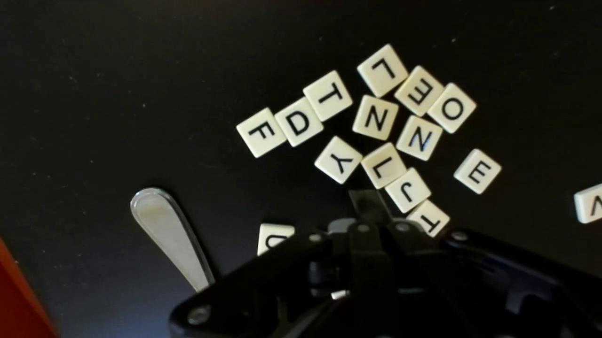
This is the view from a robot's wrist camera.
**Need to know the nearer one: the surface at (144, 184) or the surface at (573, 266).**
The surface at (144, 184) is closer.

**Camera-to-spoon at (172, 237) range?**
The depth is 18.4cm.

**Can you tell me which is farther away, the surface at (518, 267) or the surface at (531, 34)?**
The surface at (531, 34) is farther.

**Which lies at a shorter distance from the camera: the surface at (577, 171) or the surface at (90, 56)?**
the surface at (90, 56)

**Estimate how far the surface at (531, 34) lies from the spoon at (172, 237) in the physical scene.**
That's roughly 21.0cm.

